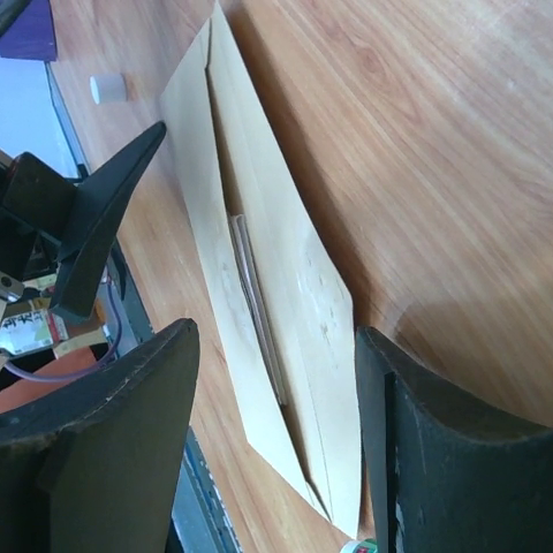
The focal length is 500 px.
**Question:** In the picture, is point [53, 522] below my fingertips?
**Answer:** yes

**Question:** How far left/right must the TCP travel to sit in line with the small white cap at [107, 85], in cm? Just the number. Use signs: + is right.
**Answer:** -12.9

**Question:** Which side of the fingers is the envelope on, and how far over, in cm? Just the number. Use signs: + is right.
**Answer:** -2.1

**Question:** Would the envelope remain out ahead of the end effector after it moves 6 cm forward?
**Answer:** yes

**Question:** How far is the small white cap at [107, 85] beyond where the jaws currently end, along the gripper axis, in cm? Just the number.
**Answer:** 24.7

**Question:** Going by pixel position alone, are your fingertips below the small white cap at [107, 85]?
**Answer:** yes

